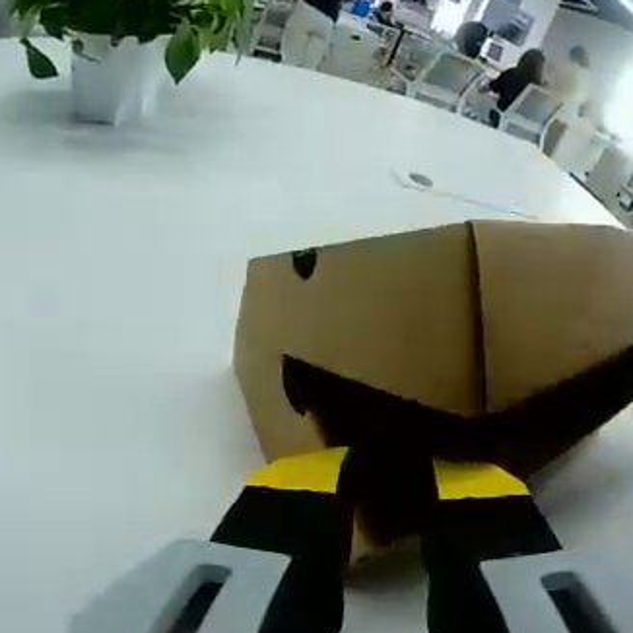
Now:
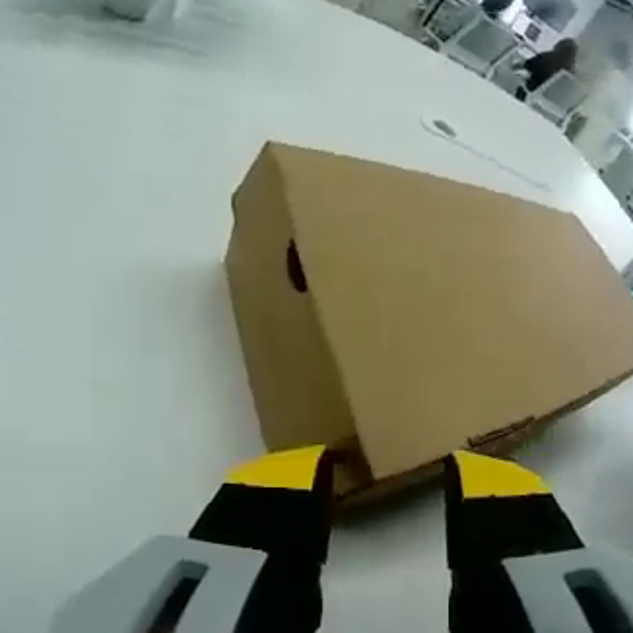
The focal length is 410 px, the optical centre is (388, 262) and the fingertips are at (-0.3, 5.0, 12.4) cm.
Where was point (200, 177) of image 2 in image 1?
[195, 281]
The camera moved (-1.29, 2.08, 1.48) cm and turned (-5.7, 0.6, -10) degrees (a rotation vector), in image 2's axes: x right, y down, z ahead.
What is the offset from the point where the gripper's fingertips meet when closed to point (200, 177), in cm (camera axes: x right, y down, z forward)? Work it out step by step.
In image 1: (195, 281)
Lens distortion: too large to triangulate
Depth ≈ 27.9 cm
Right of the camera ≈ -14.1 cm
Down from the camera ≈ -6.4 cm
From the fingertips = (right, down, depth) − fingertips = (-14.1, -6.4, 27.9) − (-0.3, 5.0, 12.4) = (-13.8, -11.4, 15.5) cm
Is that point where the fingertips would close? no
